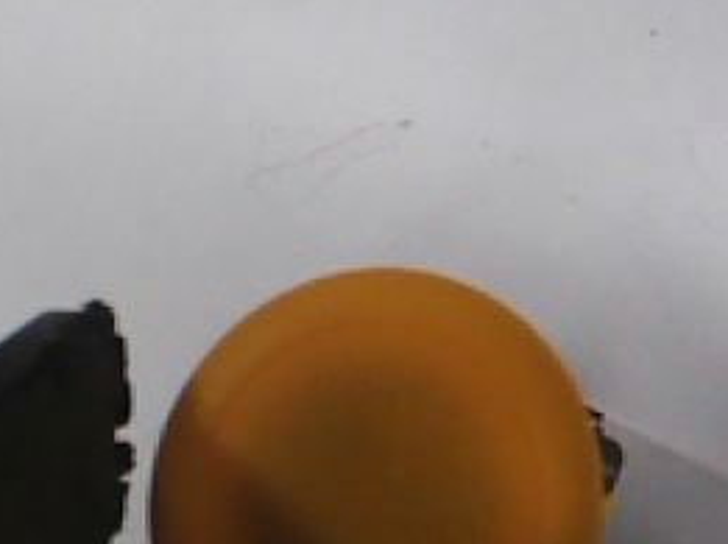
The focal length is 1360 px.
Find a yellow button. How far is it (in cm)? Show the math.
Pixel: (377, 495)
Endpoints: (152, 506), (603, 506)
Size in the image = 603 - 152 = 451 px
Physical size ≈ 3.8 cm
Distance from the camera = focal length · physical size / size in the image = 1360 · 3.8 / 451 = 11.5 cm
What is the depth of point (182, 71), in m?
0.203
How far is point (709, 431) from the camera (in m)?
0.189
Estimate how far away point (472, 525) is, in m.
0.114
